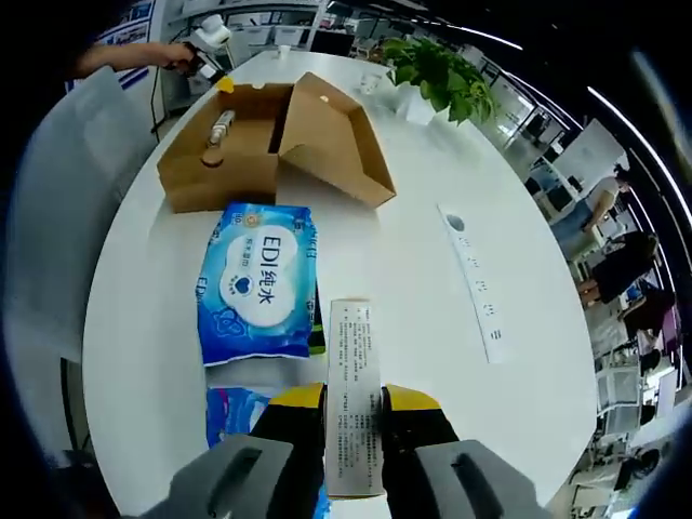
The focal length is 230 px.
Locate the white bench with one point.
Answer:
(411, 248)

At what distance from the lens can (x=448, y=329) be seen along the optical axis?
284mm

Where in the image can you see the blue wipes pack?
(260, 284)

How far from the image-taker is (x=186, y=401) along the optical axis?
158mm

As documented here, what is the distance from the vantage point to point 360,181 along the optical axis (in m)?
0.258

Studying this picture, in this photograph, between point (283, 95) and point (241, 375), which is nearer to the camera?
point (241, 375)

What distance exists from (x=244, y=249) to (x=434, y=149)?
0.549 metres

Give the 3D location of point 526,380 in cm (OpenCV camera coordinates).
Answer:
(30.0, 17.7, 28.8)

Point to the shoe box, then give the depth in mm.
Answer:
[212, 173], 203 mm

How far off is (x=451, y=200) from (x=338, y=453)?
465 millimetres

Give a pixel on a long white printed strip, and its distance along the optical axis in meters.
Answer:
[350,345], 0.118 meters

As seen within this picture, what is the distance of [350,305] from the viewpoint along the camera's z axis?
13.1 cm

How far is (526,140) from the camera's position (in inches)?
142.58

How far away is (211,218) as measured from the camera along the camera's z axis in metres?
0.251

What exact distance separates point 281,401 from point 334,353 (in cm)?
3.8

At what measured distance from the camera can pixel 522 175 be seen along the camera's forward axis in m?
3.126

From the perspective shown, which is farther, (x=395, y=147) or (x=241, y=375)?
(x=395, y=147)

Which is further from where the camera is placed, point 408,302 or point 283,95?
point 283,95

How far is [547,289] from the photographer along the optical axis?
0.426 metres

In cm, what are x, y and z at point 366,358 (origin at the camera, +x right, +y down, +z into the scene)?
(0.6, 4.1, 11.4)

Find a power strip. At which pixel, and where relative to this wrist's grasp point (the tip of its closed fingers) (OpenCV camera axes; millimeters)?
[475, 287], offset (184, -43, 206)

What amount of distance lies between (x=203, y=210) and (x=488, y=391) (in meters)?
0.470
